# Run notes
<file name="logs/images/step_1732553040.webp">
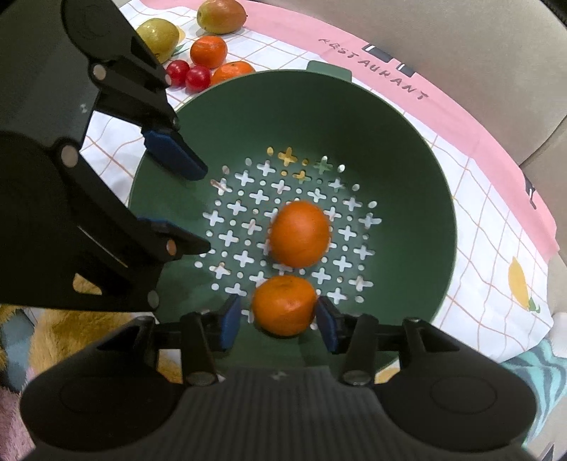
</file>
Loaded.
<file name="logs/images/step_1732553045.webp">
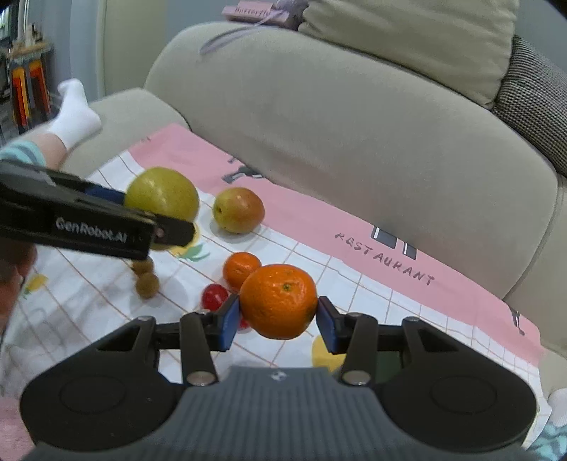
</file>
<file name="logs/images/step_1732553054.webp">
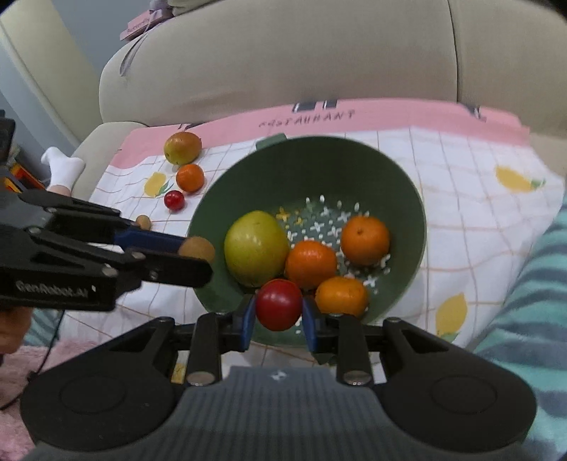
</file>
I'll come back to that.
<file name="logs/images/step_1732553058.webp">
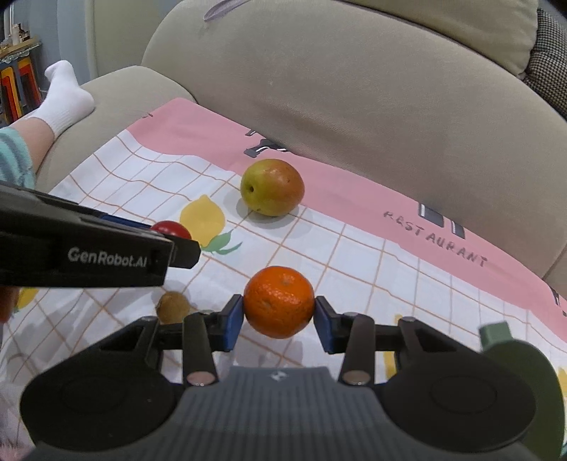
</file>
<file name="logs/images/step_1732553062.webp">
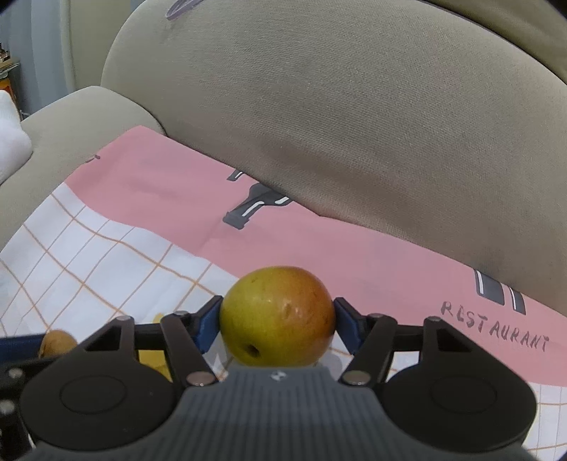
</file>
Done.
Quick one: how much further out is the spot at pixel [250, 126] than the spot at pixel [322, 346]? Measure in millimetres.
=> 173 millimetres.
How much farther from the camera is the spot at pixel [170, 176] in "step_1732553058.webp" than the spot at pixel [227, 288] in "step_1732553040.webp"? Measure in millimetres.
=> 110 millimetres.
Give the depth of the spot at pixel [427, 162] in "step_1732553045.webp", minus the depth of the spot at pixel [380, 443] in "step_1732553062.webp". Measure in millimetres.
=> 340 millimetres.
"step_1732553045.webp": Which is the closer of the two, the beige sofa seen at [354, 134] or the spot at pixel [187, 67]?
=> The beige sofa seen at [354, 134].
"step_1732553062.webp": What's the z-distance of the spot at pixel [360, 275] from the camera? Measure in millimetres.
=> 211 millimetres.
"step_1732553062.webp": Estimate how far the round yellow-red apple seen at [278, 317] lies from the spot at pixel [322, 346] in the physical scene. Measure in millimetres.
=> 26 millimetres.
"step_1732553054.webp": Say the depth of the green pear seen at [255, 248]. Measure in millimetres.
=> 233 millimetres.
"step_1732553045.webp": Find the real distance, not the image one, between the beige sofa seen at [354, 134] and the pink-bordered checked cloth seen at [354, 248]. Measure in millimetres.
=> 191 millimetres.
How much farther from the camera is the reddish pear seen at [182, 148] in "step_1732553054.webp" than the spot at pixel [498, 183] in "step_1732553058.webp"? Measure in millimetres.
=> 120 millimetres.
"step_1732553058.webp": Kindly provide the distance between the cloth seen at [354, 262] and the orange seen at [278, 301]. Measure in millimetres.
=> 158 millimetres.
